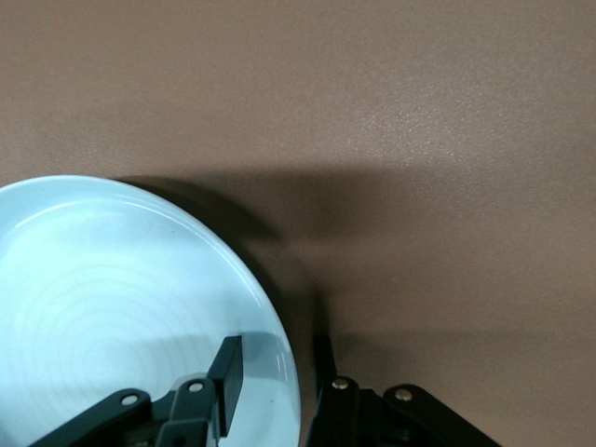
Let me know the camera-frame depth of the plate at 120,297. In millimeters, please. about 161 mm
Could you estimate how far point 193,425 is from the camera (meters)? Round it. about 0.09 m
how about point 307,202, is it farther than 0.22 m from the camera no
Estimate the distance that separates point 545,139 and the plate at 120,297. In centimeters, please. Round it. about 19 cm
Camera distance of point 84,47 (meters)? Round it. about 0.15 m
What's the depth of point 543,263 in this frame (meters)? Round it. about 0.14 m
